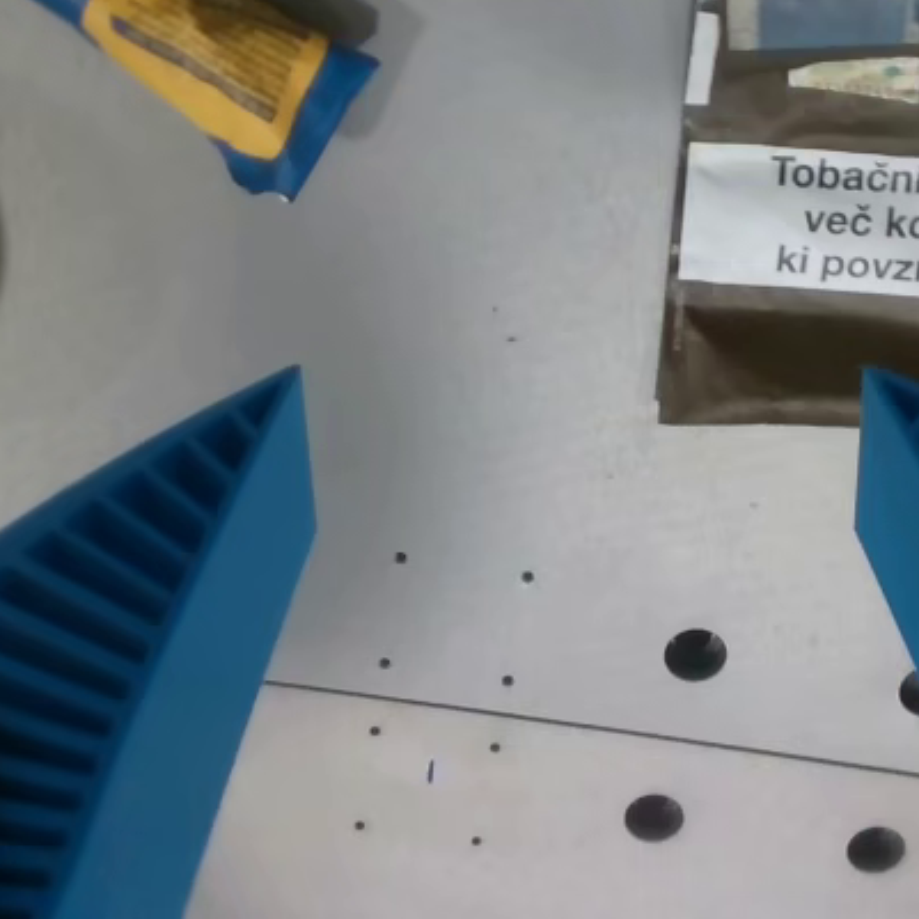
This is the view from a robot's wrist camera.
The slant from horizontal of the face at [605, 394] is 0°.
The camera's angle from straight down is 28°.
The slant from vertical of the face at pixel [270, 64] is 56°.
